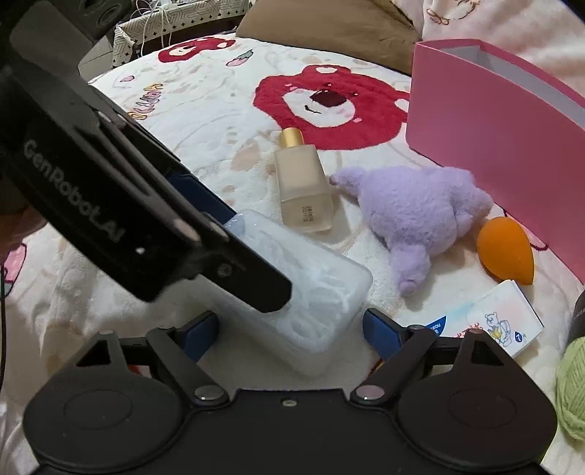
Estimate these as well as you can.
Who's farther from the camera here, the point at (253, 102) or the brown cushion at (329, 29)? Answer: brown cushion at (329, 29)
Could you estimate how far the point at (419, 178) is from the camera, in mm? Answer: 166
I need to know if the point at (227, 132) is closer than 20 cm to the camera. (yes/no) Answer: No
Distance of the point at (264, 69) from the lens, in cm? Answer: 39.9
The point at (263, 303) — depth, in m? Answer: 0.108
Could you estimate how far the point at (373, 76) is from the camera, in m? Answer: 0.350
